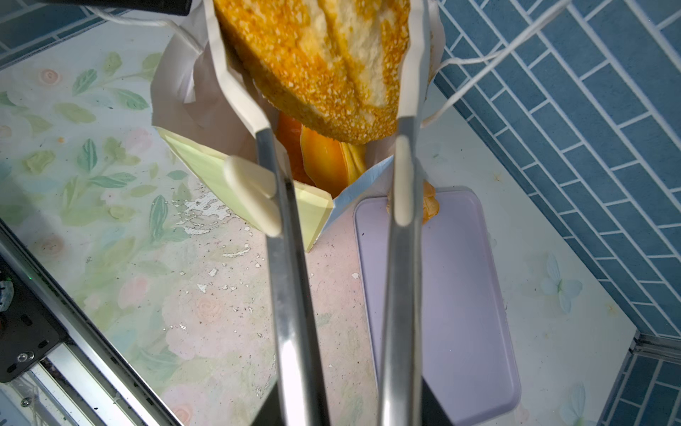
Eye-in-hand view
Is the small orange pastry @ (429, 206) less than 60 centimeters from where the fingers end?
Yes
Robot, how far are your fingertips from the lavender tray @ (442, 295)?
About 39.9 centimeters
